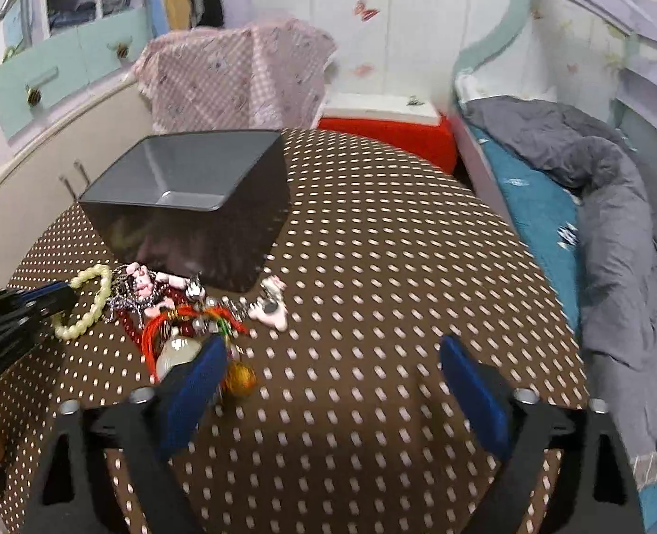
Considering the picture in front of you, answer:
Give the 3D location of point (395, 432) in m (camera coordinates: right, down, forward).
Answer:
(0.033, 0.082, 0.123)

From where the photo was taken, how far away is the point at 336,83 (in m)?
1.370

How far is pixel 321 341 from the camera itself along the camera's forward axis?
6.25 inches

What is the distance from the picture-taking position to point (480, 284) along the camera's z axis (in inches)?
7.09

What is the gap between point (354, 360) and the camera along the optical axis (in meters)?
0.151

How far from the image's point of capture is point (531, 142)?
80.7cm

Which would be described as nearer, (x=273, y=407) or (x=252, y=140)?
(x=273, y=407)

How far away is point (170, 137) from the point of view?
0.203 metres

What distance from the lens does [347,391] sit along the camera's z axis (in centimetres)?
14.0

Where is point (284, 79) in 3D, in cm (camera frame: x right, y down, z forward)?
(-16.0, -66.5, 87.1)

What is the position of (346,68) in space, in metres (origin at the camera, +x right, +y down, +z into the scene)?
(0.095, -1.058, 1.295)

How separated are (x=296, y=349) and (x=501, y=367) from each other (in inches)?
4.71

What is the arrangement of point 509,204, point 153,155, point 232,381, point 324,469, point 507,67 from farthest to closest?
1. point 507,67
2. point 509,204
3. point 153,155
4. point 232,381
5. point 324,469

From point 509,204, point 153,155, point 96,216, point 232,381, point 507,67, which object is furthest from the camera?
point 507,67

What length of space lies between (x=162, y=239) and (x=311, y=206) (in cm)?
12.2

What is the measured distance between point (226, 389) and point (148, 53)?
1169mm

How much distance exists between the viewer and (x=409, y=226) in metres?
0.217

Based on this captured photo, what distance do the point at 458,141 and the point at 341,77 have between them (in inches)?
28.31

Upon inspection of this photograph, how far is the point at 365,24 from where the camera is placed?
108.4cm

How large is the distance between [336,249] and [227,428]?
5.31 inches

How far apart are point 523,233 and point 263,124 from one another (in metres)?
0.814

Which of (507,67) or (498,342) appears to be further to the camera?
(507,67)
